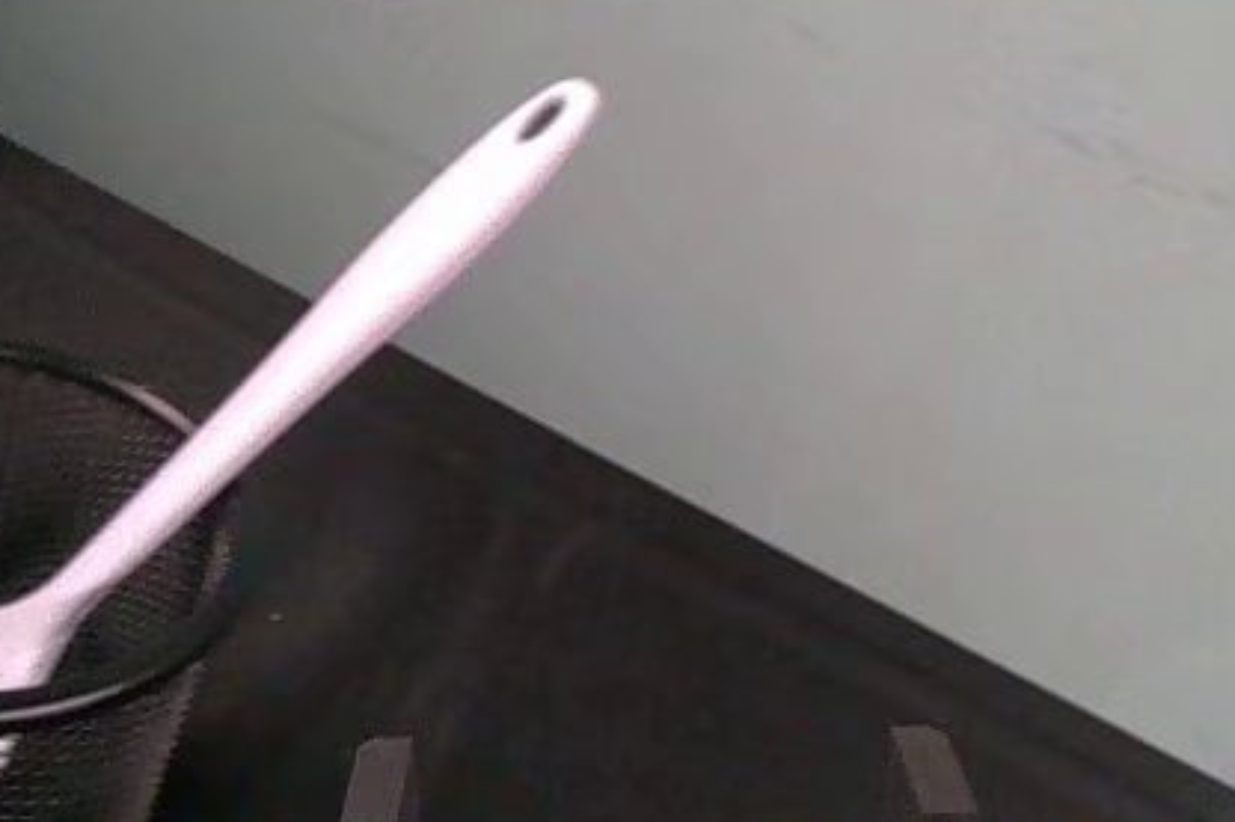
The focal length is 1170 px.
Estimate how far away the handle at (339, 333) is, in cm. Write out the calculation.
Actual span: about 13.5 cm
Endpoints: (54, 619), (589, 84)
Span in pixels = sqrt((589 - 54)^2 + (619 - 84)^2) = 757 px
Distance from the camera = focal length * actual span / span in pixels = 1170 * 13.5 / 757 = 20.9 cm
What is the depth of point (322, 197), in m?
0.805
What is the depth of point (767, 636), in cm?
39.6
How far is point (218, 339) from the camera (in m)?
0.416
